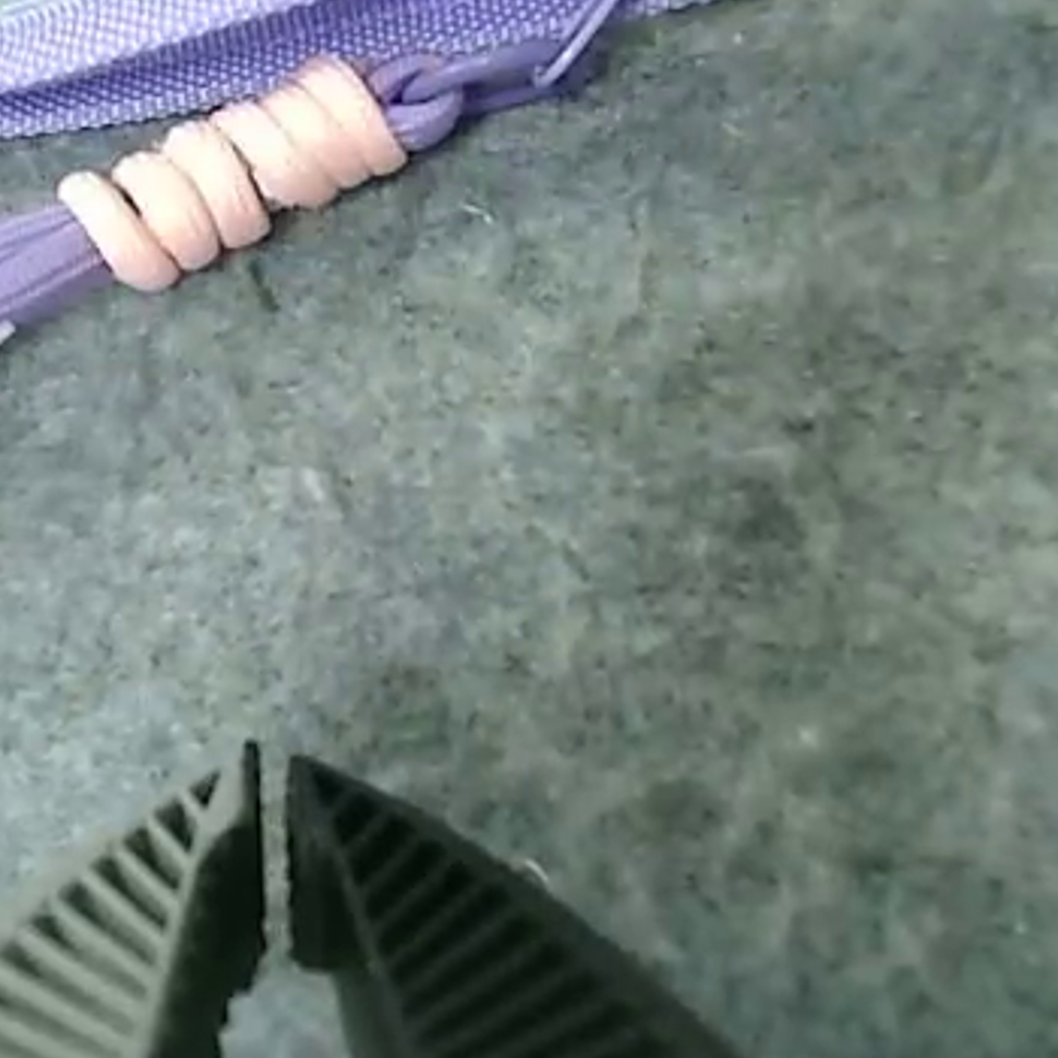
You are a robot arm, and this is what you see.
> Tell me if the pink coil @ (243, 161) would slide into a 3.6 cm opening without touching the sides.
yes
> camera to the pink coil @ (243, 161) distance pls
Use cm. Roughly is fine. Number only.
16
